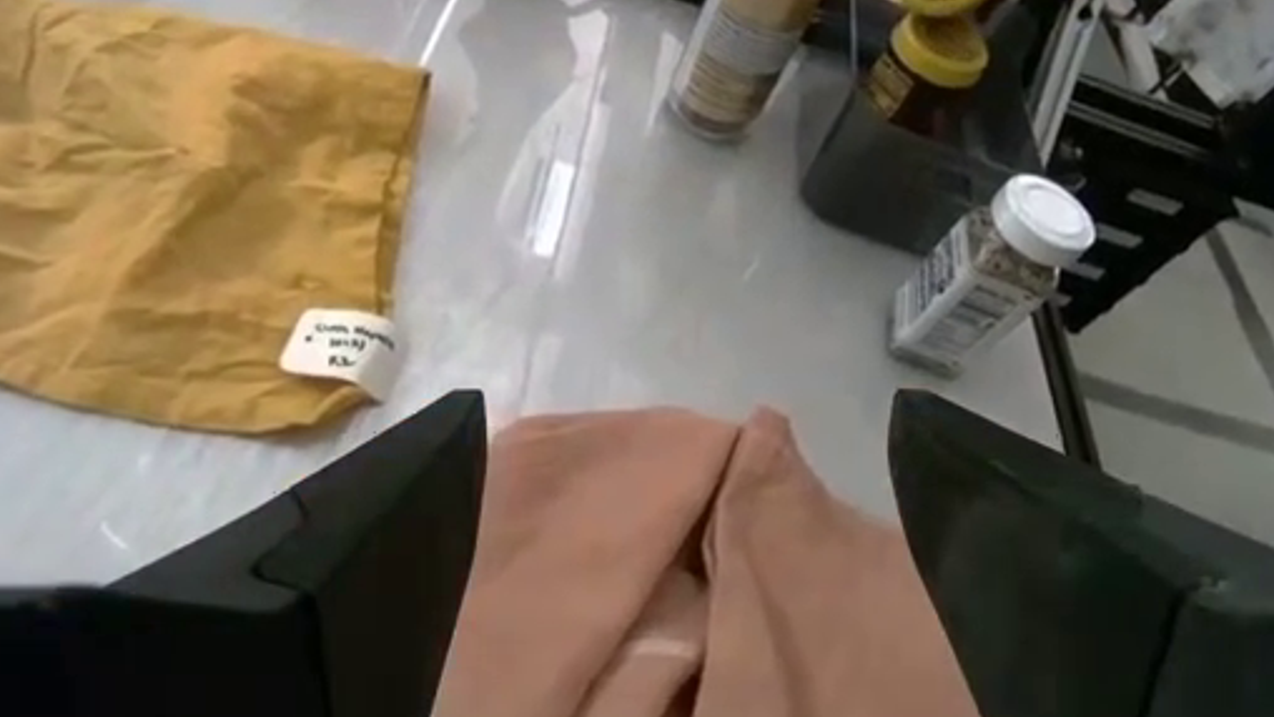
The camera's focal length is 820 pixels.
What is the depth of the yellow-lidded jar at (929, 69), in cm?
41.5
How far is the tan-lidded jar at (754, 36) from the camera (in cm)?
45.2
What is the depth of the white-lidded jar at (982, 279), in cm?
39.4
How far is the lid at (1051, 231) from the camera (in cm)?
35.0
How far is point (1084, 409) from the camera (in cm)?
44.9
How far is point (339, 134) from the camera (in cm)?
40.2
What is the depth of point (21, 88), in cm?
36.4
